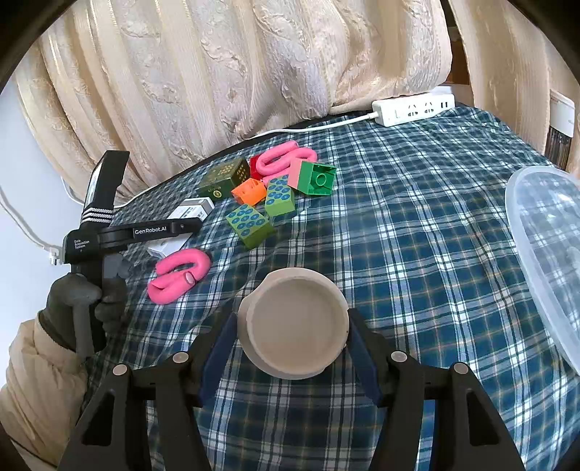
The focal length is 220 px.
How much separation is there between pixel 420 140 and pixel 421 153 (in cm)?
4.5

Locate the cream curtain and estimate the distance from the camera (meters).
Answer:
(217, 73), 0.327 meters

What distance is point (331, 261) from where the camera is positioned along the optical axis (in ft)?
0.557

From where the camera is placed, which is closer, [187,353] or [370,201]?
[187,353]

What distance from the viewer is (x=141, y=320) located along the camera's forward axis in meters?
0.198

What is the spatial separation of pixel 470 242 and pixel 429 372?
0.397 ft

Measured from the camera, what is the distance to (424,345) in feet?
0.344

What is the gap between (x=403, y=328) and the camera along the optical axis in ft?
0.384

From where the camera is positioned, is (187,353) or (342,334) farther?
(342,334)

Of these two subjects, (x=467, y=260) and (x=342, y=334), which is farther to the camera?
(x=467, y=260)

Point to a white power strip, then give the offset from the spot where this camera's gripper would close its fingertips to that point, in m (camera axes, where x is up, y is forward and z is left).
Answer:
(413, 107), offset (0.291, 0.151, -0.210)

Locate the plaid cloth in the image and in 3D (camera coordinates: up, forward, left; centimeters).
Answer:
(416, 217), at (3.2, 16.6, -10.6)

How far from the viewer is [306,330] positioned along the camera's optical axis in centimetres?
10.5

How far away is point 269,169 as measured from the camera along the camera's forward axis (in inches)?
10.30

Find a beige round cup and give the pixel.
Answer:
[295, 322]

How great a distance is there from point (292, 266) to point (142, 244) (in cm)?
30.2

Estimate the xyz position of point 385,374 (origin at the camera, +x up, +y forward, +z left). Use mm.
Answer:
(-42, 65, -33)

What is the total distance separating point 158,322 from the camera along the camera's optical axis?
18.9 centimetres

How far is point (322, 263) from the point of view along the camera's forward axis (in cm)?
17.1

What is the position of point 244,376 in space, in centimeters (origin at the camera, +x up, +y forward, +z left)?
(-8.1, 13.1, 3.2)

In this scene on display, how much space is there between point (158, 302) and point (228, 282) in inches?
3.31

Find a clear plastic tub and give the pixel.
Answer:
(540, 253)
